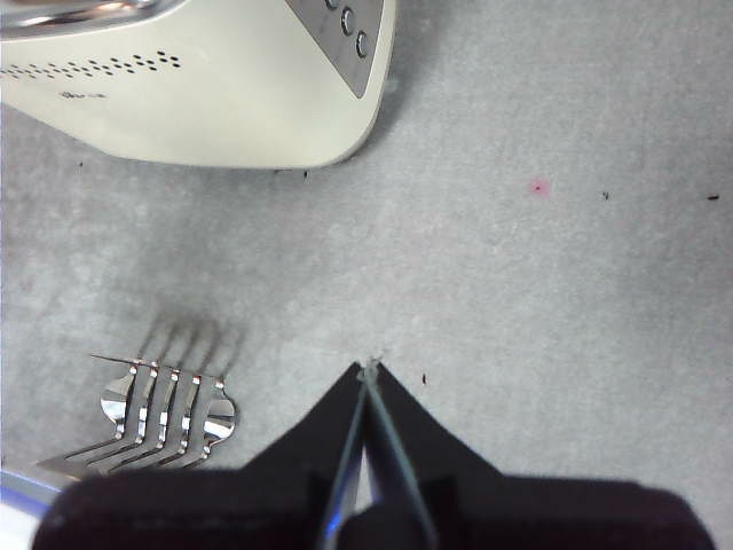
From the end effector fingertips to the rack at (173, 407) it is 10.9 in.
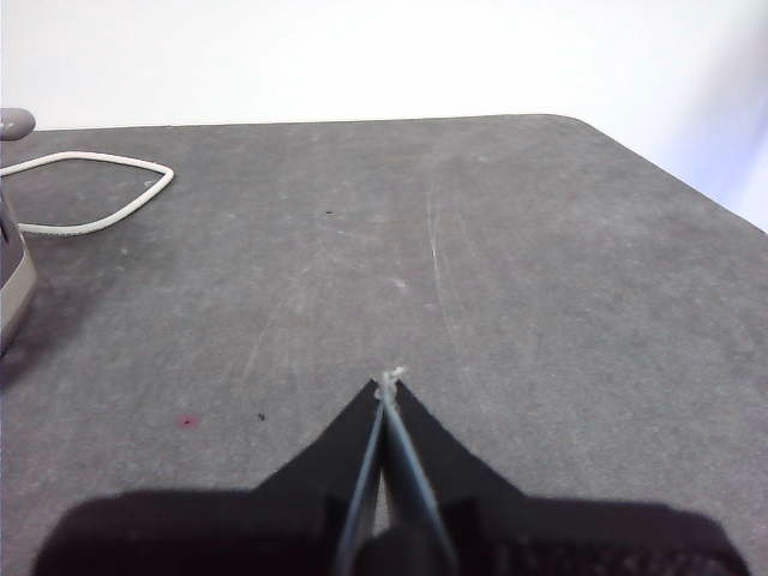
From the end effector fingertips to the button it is 10.3 in.
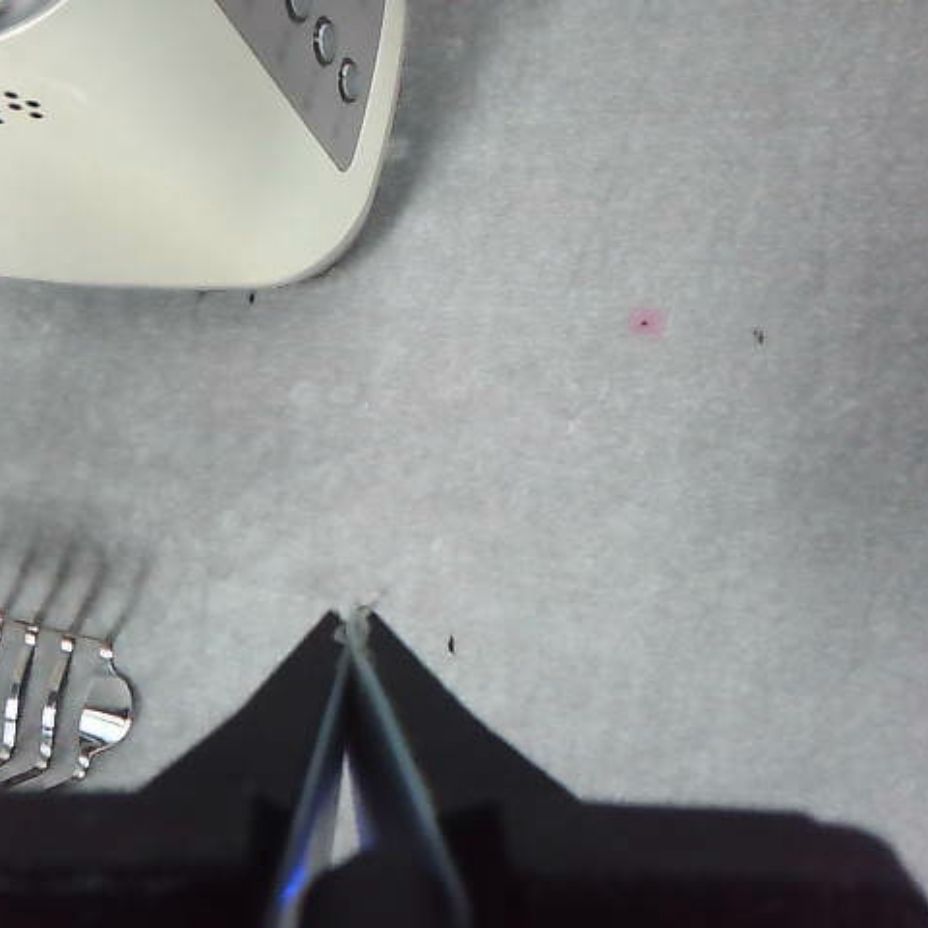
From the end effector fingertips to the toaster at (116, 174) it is 7.0 in.
